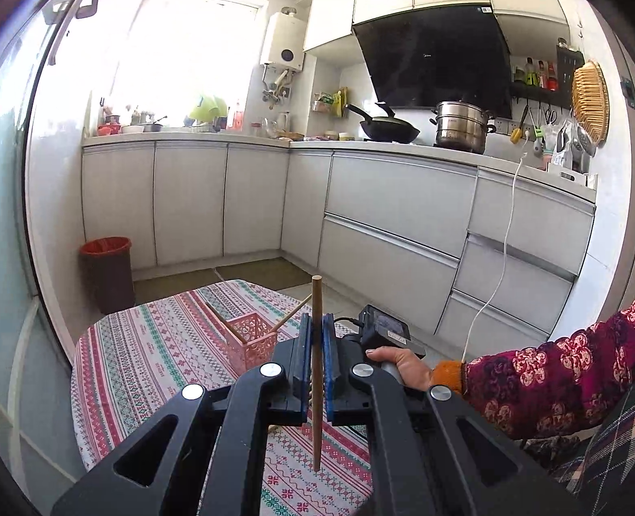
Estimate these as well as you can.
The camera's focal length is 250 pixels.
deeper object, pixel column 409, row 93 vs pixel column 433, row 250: Pixel column 409, row 93
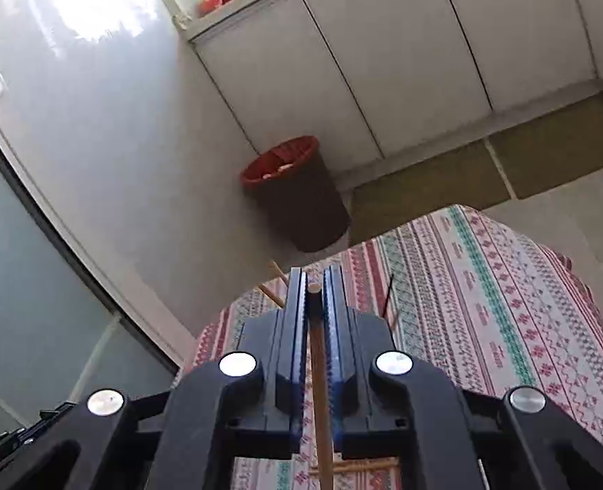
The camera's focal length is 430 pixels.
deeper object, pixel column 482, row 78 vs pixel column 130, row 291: Pixel column 482, row 78
